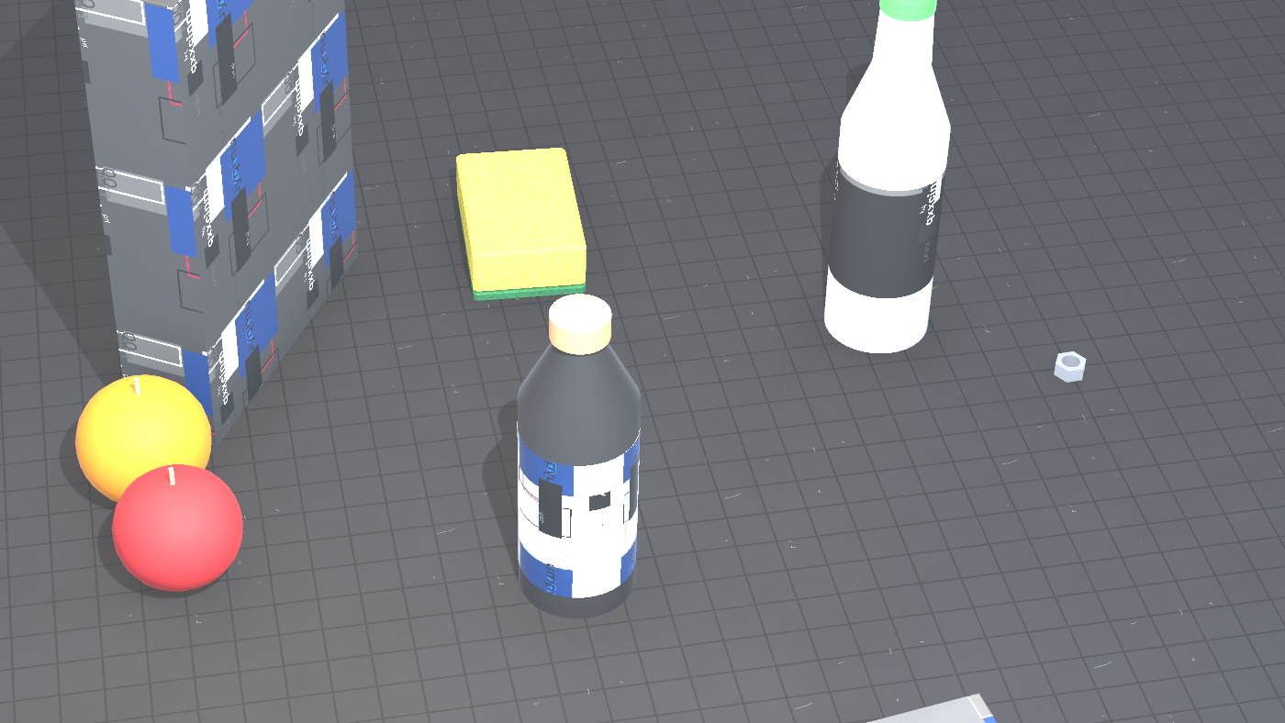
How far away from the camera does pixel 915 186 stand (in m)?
1.489

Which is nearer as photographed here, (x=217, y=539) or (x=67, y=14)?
(x=217, y=539)

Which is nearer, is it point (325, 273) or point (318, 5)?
point (318, 5)

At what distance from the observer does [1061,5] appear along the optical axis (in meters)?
1.851

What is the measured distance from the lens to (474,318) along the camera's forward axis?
157.7 centimetres

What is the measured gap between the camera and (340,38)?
1513 mm

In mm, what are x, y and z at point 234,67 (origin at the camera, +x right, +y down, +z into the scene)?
(-207, -149, 1389)

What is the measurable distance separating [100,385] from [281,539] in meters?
0.166

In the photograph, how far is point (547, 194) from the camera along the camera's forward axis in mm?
1613

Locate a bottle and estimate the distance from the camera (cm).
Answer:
[578, 467], 132.6 cm

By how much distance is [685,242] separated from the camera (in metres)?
1.638

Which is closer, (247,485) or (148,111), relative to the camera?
(148,111)

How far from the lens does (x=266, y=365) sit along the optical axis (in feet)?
5.004

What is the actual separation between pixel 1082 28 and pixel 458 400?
1.833 ft

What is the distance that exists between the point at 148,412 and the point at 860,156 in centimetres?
40.4

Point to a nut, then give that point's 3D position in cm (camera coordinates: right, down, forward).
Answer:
(1069, 366), at (24.3, 0.3, 155.6)

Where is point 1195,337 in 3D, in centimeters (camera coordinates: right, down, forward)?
(32.0, -1.4, 158.0)

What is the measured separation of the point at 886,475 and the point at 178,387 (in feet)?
1.252

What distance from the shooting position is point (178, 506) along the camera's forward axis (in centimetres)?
136.5
